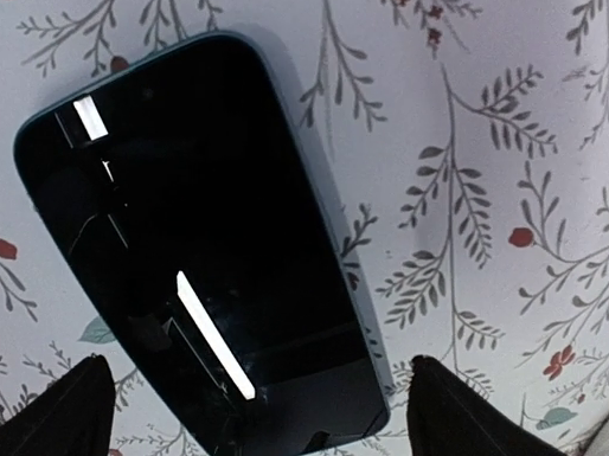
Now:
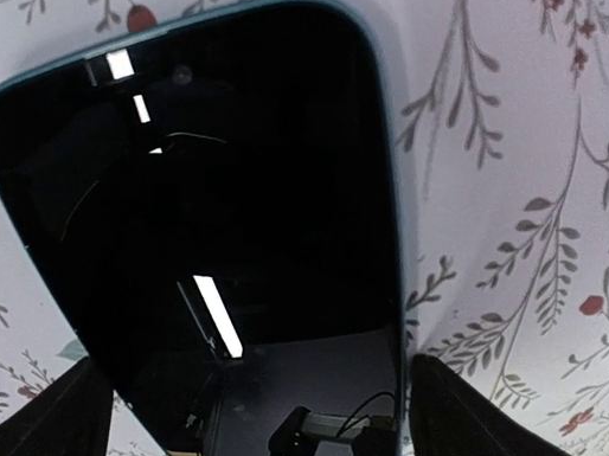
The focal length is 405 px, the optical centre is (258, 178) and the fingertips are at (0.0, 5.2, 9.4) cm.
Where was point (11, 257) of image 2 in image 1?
[40, 254]
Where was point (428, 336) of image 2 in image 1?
[372, 277]
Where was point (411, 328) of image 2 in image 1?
[354, 270]
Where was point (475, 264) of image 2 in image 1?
[391, 208]
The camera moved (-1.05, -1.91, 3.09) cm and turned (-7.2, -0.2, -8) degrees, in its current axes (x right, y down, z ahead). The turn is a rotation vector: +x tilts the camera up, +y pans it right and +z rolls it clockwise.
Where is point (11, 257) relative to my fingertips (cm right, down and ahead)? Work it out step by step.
Match in image 1: (40, 254)
Lens distortion: noticeable, but triangulation still works here
Corrected for the turn = (40, 254) rotated by (7.2, 0.2, 8) degrees = (39, 172)
Disparity in y = 172 - 257 = -85 px
Pixels from centre = 172 - 178 = -6 px
Depth = (focal length * move down - pixels from centre * move ahead) / disparity = (405 * (-1.91) - (-6) * 3.09) / (-85) = (-773.55 - (-18.54)) / (-85) = -755.01 / (-85) = 8.9 cm
Right of the camera: about -6.3 cm
Down from the camera: about 2.0 cm
Offset = (right, down, depth) - fingertips = (-6.3, 2.0, 8.9) - (0.0, 5.2, 9.4) = (-6.3, -3.2, -0.5) cm
Is that point where the fingertips would close? no
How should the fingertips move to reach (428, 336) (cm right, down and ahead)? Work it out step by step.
Match in image 1: (372, 277)
Lens distortion: too large to triangulate
Depth by eye: about 8.8 cm
Right of the camera: about 4.1 cm
Down from the camera: about 3.9 cm
Offset = (right, down, depth) - fingertips = (4.1, 3.9, 8.8) - (0.0, 5.2, 9.4) = (4.1, -1.3, -0.6) cm
Is that point where the fingertips would close? maybe
